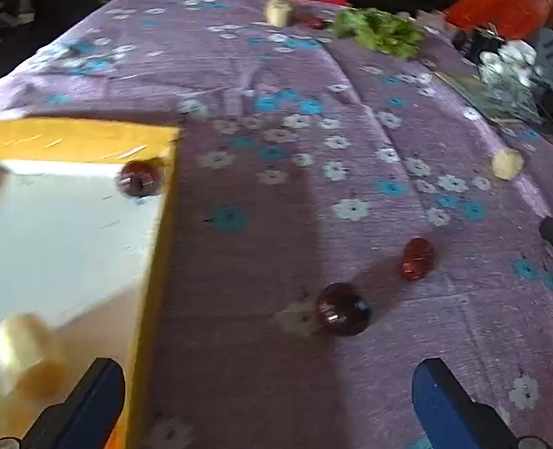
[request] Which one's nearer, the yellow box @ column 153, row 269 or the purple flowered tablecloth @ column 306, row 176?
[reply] the yellow box
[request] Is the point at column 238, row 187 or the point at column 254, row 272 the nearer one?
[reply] the point at column 254, row 272
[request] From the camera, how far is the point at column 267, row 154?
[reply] 12.3 in
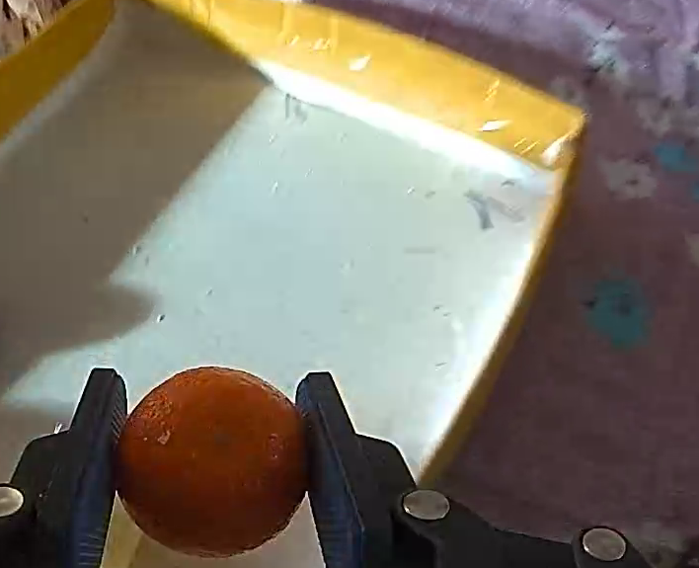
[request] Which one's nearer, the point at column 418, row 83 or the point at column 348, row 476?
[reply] the point at column 348, row 476
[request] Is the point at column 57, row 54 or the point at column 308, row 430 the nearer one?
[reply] the point at column 308, row 430
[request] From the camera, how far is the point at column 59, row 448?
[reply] 3.3 in
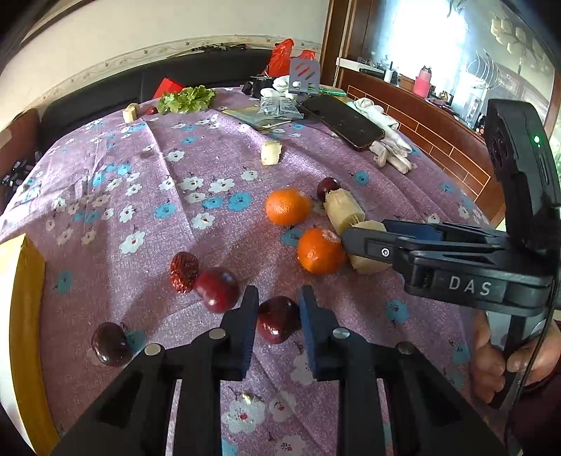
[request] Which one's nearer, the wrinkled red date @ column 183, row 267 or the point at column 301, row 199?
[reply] the wrinkled red date @ column 183, row 267
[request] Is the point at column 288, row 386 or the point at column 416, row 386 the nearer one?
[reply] the point at column 416, row 386
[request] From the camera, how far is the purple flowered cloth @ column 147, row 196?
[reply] 7.4 in
